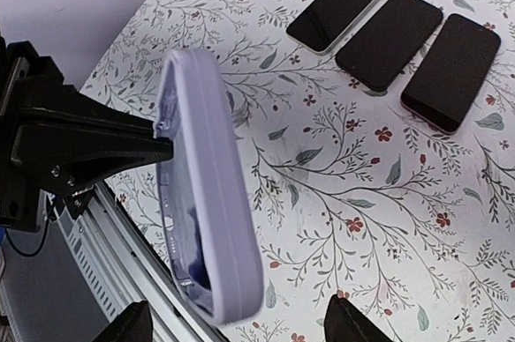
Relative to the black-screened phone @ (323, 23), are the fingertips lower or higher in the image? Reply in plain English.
The fingertips are lower in the image.
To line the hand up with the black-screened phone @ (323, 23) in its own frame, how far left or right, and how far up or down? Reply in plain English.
The sideways and vertical offset from the gripper's axis to the black-screened phone @ (323, 23) is 4.4 in right and 4.0 in up.
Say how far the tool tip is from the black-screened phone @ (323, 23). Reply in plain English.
From the fingertips, the distance to the black-screened phone @ (323, 23) comes to 13.9 in.
